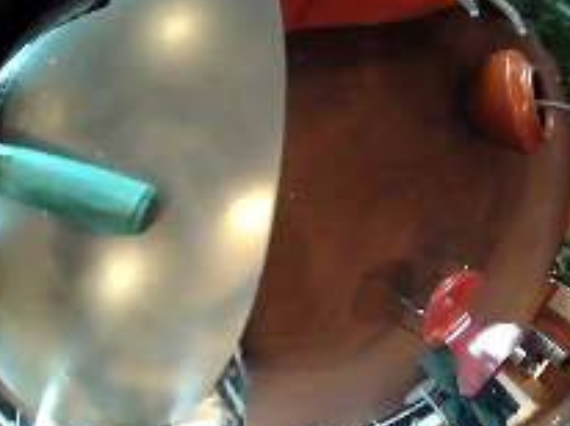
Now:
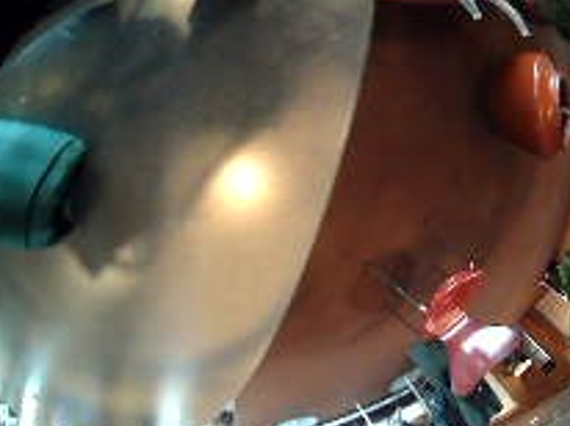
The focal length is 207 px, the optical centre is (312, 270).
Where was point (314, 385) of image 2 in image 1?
[326, 401]
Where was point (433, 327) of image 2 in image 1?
[435, 331]
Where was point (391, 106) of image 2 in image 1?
[373, 127]
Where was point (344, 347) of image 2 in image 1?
[353, 359]
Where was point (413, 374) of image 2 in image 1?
[428, 385]
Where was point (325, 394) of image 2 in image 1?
[338, 409]
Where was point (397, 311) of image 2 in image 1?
[402, 322]
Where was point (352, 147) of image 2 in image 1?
[341, 169]
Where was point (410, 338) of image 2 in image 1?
[420, 348]
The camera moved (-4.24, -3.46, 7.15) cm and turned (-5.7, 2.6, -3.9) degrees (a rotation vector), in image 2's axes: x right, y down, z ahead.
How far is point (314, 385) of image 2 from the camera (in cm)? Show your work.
Same point in image 1: (326, 401)
Lens distortion: too large to triangulate
Estimated depth: about 180.4 cm
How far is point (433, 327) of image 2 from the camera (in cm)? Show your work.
Same point in image 1: (435, 331)
Lens distortion: too large to triangulate
Estimated depth: about 101.4 cm
